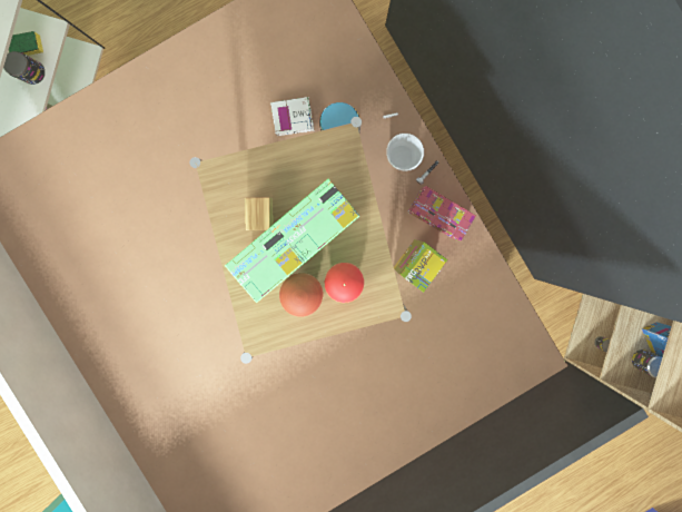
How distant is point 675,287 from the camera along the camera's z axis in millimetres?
1195

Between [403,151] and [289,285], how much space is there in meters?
0.614

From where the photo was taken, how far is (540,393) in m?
1.299

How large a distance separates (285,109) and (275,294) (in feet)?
1.862

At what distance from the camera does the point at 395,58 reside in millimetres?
2197

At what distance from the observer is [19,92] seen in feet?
6.321

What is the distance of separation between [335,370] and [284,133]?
0.580 m

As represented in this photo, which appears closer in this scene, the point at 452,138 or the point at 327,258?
the point at 327,258

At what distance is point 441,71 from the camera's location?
1857mm

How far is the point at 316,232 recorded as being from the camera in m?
0.665

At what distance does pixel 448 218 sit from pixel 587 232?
478mm

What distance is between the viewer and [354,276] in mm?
826

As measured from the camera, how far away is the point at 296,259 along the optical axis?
0.667 meters

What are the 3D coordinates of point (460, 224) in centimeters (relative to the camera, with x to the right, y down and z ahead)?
(27.2, -7.2, 124.5)

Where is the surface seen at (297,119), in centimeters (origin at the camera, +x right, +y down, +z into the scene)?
(-10.2, -32.0, 128.0)

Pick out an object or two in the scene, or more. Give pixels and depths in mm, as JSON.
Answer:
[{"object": "ball", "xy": [300, 294], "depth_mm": 813}, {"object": "box", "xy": [442, 214], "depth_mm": 1244}, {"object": "cup", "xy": [405, 151], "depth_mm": 1311}]

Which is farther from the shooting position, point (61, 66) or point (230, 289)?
point (61, 66)
